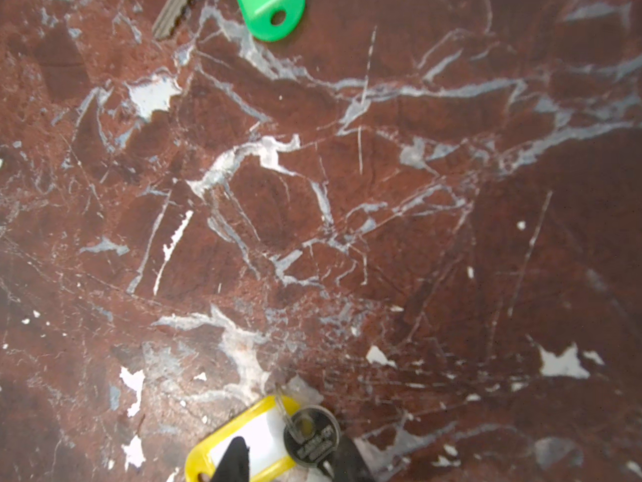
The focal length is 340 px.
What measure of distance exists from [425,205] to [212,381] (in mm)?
90

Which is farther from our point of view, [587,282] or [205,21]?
[205,21]

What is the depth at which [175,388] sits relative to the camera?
115mm

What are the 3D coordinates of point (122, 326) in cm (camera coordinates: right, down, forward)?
(-7.5, 3.0, 12.0)

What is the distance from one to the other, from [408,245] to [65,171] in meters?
0.134

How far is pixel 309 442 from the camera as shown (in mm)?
104

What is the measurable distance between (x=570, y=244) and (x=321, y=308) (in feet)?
0.240

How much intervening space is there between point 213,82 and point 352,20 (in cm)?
5.1

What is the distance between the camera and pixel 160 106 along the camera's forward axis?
124mm

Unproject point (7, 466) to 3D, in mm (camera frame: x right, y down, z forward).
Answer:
(-129, 87, 122)

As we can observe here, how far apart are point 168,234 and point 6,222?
78 millimetres

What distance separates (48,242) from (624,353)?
7.74 inches

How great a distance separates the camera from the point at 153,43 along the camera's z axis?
127mm

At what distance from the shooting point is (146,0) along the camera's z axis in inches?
5.06

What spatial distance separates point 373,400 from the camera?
4.18 inches

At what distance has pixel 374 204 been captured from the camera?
0.111m

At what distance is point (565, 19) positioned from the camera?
108 millimetres

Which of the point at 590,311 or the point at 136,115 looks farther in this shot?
the point at 136,115

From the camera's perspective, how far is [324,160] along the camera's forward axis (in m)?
0.114

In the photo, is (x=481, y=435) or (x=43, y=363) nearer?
(x=481, y=435)

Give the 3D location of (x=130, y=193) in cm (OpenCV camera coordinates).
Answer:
(-7.3, -1.7, 12.3)
